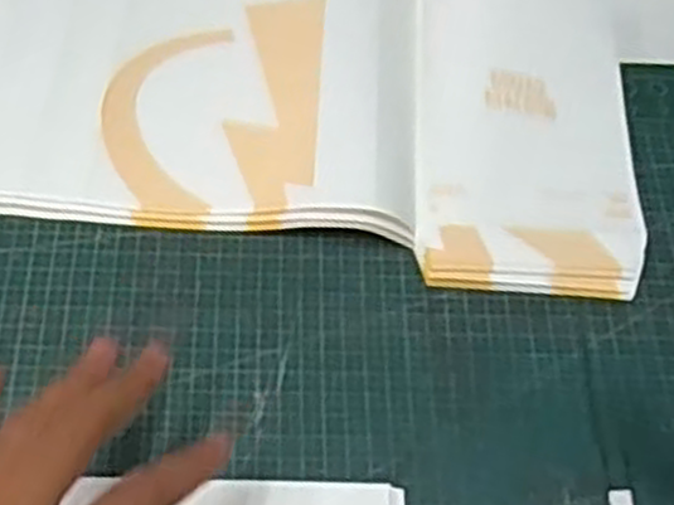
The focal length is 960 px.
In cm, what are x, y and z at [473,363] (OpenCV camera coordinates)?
(6.3, 5.1, 45.8)

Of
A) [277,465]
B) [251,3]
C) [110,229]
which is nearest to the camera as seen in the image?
[277,465]

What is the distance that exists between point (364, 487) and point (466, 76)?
0.228m

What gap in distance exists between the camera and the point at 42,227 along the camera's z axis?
18.47 inches

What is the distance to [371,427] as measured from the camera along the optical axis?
1.434 ft

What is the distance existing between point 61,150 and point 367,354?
0.185 metres

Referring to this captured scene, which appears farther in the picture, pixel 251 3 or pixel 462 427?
pixel 251 3

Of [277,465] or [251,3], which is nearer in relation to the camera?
[277,465]

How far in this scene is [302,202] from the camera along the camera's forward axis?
0.468 metres

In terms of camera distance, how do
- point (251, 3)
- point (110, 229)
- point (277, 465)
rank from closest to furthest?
1. point (277, 465)
2. point (110, 229)
3. point (251, 3)

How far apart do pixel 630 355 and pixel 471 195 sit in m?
0.107

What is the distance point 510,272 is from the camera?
18.66 inches

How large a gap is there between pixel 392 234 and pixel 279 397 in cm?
10.0

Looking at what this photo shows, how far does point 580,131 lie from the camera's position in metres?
0.510

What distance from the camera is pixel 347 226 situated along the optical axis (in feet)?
1.556

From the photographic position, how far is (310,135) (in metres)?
0.485

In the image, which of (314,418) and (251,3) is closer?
(314,418)

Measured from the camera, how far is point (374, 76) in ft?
1.648

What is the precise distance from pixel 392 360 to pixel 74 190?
6.96 inches

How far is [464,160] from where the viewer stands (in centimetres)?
49.6

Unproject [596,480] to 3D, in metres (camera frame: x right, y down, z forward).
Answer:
(0.114, 0.100, 0.437)

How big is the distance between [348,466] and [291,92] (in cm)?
19.4

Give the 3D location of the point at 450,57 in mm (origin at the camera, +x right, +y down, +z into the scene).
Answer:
(62, -108, 528)
